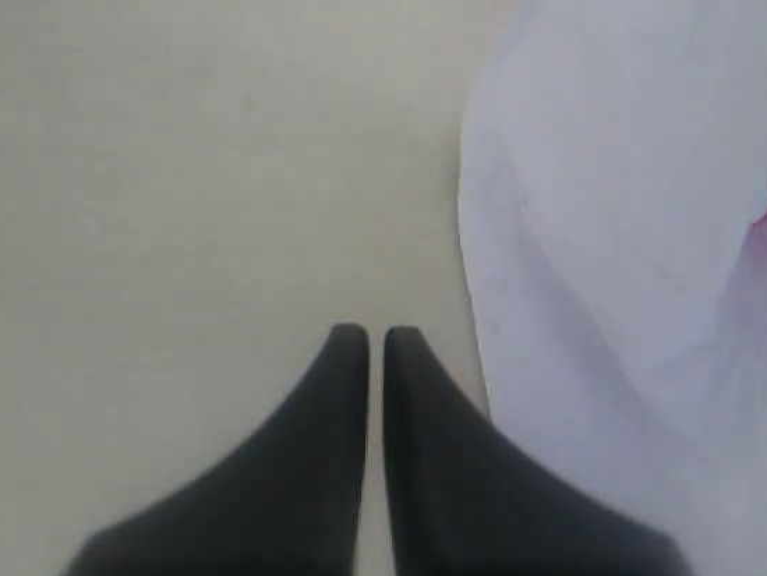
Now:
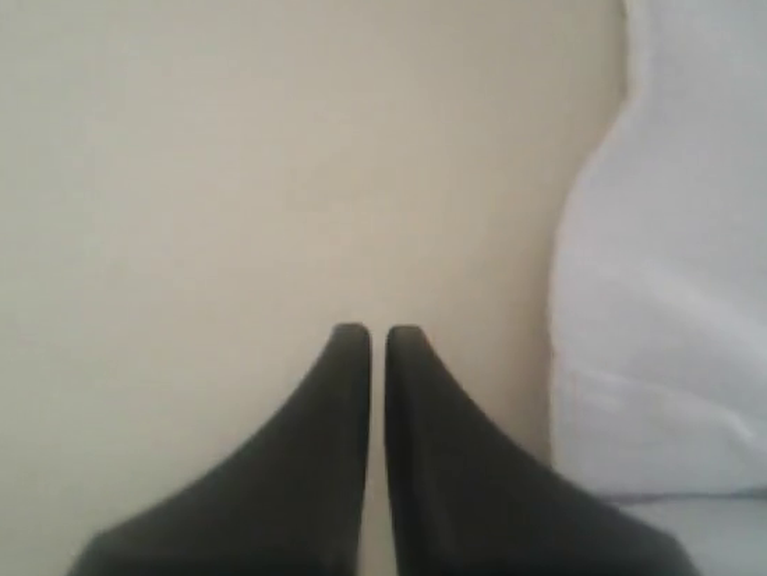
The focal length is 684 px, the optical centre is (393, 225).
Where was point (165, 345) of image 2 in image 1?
[146, 18]
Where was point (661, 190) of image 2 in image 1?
[435, 23]
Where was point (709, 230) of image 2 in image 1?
[455, 49]
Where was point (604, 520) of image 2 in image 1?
on the gripper
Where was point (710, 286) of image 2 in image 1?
[448, 74]
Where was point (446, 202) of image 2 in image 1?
out of view
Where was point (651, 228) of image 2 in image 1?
[425, 39]
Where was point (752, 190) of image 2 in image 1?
[483, 37]
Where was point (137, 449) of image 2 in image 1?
[126, 62]
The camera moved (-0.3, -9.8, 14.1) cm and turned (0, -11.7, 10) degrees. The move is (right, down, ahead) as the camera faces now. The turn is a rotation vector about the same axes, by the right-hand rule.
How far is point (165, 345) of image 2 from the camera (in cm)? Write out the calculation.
In image 1: (146, 18)
Lens distortion: small
With the camera's turn undone = (146, 18) rotated by (0, 11.7, -10) degrees = (265, 61)
Disparity in y = 61 - 345 = -284 px
Pixels from centre = 61 - 225 = -164 px
Depth = (focal length * move down - pixels from centre * move ahead) / disparity = (684 * (-9.8) - (-164) * 14.1) / (-284) = (-6703.2 - (-2312.4)) / (-284) = -4390.8 / (-284) = 15.5 cm
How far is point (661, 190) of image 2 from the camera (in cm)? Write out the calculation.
In image 1: (435, 23)
Lens distortion: small
With the camera's turn undone = (435, 23) rotated by (0, 11.7, -10) degrees = (541, 0)
Disparity in y = 0 - 190 = -190 px
Pixels from centre = 0 - 225 = -225 px
Depth = (focal length * move down - pixels from centre * move ahead) / disparity = (684 * (-9.8) - (-225) * 14.1) / (-190) = (-6703.2 - (-3172.5)) / (-190) = -3530.7 / (-190) = 18.6 cm
